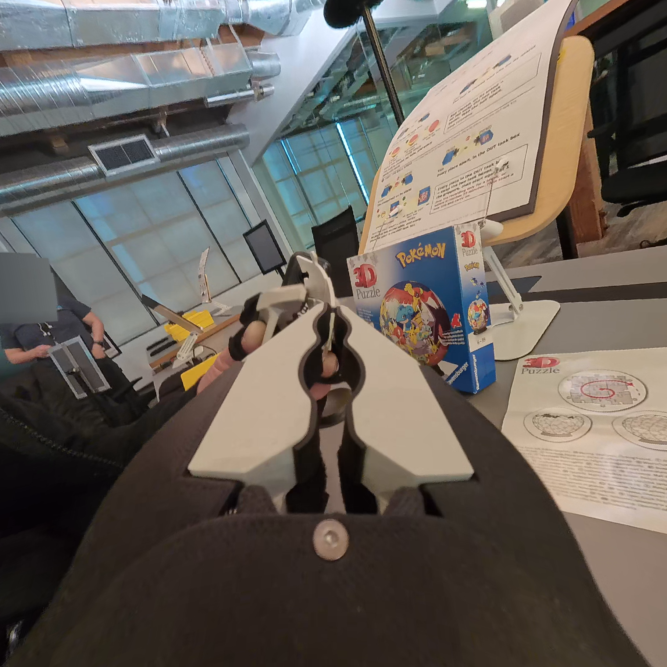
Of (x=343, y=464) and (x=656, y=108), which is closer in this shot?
(x=343, y=464)

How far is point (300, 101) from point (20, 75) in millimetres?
2691

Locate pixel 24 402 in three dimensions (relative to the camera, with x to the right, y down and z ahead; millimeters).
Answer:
(-312, 70, 296)

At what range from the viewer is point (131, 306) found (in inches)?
181.55

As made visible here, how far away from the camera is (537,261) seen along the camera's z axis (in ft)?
7.80

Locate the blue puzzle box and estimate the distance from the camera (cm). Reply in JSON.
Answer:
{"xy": [425, 313], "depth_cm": 37.7}

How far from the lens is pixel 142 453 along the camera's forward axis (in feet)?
0.22

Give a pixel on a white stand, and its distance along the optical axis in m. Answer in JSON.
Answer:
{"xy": [526, 323], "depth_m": 0.450}

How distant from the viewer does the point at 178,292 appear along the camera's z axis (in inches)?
195.50

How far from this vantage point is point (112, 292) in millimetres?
4472

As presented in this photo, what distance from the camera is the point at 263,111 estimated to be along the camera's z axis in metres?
4.23

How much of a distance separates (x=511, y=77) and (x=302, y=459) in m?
0.54

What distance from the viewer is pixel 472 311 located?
0.34 meters

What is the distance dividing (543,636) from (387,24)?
4.42 metres

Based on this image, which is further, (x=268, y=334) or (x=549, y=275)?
(x=549, y=275)

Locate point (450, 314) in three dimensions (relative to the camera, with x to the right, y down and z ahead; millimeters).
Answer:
(137, -21, 348)

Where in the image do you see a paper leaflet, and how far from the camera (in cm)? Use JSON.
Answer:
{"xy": [607, 424], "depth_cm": 25.7}

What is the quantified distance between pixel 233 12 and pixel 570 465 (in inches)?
152.91

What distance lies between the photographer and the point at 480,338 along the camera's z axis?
349 millimetres

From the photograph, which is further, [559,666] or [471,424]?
[471,424]
